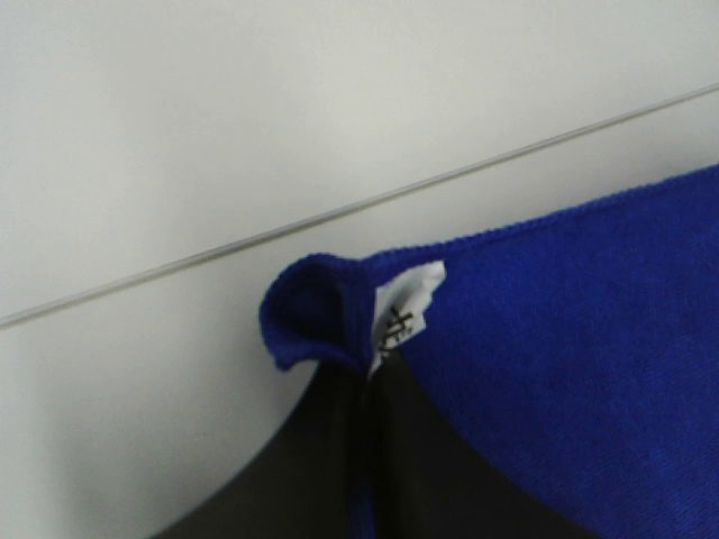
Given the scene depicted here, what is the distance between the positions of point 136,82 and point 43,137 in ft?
0.140

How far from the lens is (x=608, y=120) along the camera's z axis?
26.0 centimetres

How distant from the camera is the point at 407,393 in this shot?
96 millimetres

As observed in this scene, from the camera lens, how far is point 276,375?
0.649 feet

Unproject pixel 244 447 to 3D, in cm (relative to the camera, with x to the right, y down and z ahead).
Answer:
(-3.8, 6.8, 18.7)

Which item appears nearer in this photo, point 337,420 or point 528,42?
point 337,420

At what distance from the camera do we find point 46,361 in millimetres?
191

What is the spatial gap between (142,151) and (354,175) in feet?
0.282

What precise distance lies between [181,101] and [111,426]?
13.0cm

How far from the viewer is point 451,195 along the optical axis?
23.6 centimetres

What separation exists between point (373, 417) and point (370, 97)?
177mm

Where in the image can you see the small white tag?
[402,309]

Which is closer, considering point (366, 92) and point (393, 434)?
point (393, 434)

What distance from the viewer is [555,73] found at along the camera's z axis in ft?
0.878

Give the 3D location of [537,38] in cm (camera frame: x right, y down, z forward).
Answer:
(8.9, -10.1, 27.5)

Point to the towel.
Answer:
[562,337]

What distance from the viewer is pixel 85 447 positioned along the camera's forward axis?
182mm

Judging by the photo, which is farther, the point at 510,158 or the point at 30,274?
the point at 510,158

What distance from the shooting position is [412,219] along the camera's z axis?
0.230 metres
